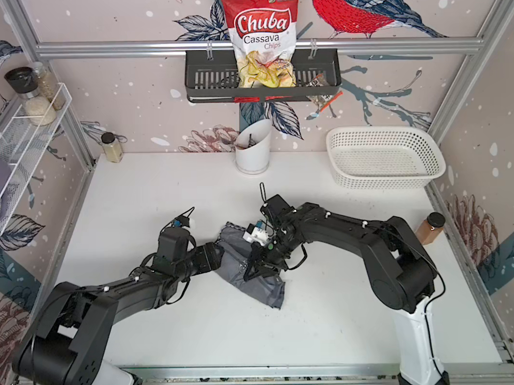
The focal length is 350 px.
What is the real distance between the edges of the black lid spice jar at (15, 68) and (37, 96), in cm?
7.9
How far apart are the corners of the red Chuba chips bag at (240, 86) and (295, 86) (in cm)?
14.1
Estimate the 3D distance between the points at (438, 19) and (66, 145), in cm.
116.1
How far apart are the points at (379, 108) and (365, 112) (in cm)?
4.5
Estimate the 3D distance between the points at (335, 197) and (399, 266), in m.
0.628
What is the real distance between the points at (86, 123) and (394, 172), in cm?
104.8
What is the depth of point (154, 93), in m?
1.098
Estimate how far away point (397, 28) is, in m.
0.950
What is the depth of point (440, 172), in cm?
107.9
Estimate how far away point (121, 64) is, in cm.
102.5
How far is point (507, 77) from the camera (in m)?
0.988
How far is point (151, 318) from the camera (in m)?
0.880
